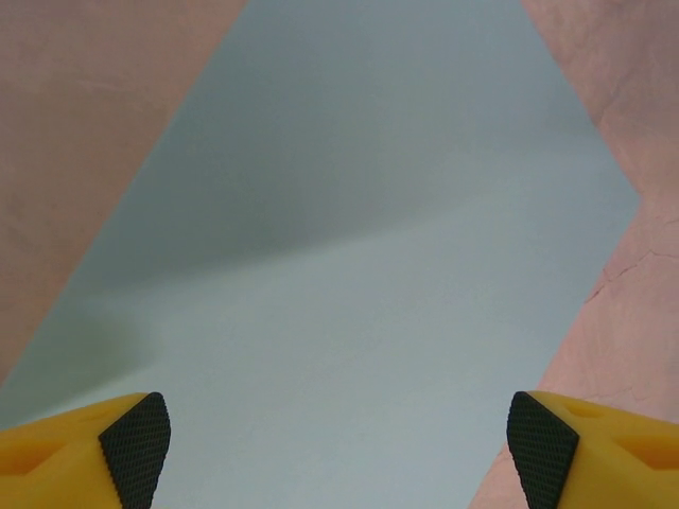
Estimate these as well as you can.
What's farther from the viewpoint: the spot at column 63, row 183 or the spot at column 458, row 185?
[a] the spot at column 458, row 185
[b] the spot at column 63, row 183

a

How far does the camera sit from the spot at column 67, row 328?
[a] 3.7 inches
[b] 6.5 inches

a

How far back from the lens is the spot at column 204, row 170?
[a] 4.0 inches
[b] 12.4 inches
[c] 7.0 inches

a

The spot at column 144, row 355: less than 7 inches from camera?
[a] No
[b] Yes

b

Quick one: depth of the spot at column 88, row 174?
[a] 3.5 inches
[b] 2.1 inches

a

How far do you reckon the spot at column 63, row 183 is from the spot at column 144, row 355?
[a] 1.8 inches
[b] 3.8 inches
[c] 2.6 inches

a

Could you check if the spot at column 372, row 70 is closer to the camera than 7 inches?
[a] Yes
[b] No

a

